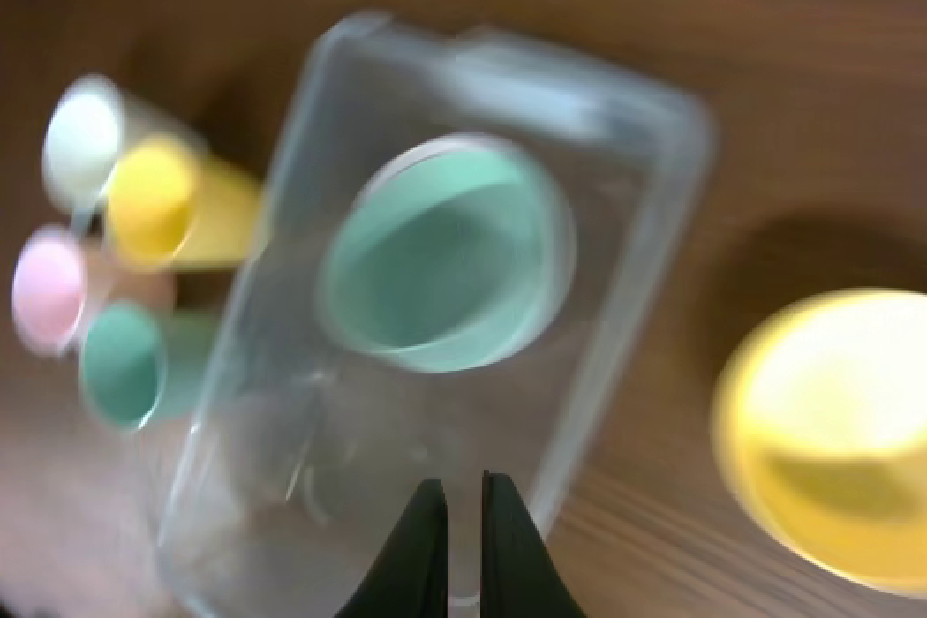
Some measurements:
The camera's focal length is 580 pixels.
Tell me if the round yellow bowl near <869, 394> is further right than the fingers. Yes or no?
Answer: Yes
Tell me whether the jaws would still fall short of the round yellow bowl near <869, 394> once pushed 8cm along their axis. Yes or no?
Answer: Yes
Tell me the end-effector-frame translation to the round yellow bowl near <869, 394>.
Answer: 19.6cm right; 8.1cm down; 15.4cm forward
